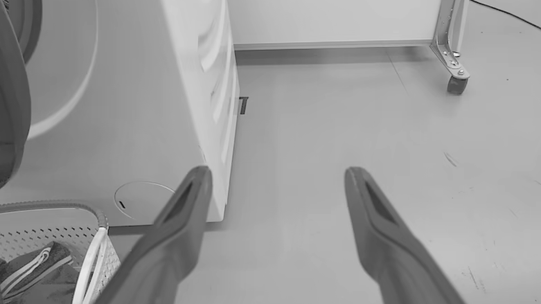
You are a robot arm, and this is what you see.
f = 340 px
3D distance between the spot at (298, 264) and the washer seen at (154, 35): 0.39 m
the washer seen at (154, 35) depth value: 0.34 m
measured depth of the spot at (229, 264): 0.54 m
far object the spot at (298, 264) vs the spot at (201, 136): the spot at (298, 264)
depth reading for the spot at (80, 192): 0.50 m
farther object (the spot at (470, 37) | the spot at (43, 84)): the spot at (470, 37)
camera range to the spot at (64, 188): 0.50 m
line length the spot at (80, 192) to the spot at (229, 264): 0.25 m
